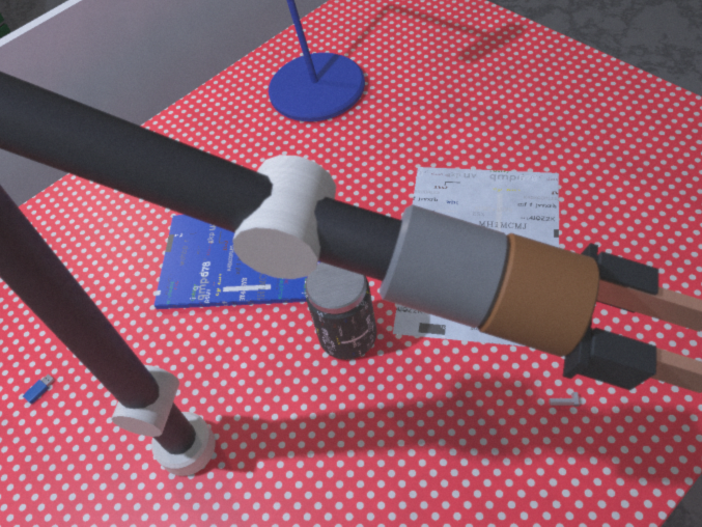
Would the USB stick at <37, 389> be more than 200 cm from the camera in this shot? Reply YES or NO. NO.
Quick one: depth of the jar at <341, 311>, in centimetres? Approximately 77.5 cm.
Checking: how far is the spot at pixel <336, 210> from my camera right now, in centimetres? Approximately 40.8 cm.
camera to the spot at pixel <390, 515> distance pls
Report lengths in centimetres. Approximately 75.4 cm.
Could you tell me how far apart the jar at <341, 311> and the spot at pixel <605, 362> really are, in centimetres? Approximately 41.1 cm.
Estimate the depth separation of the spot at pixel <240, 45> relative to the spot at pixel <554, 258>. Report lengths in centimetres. Approximately 108.0 cm.
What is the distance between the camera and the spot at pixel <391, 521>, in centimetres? Approximately 75.0 cm.
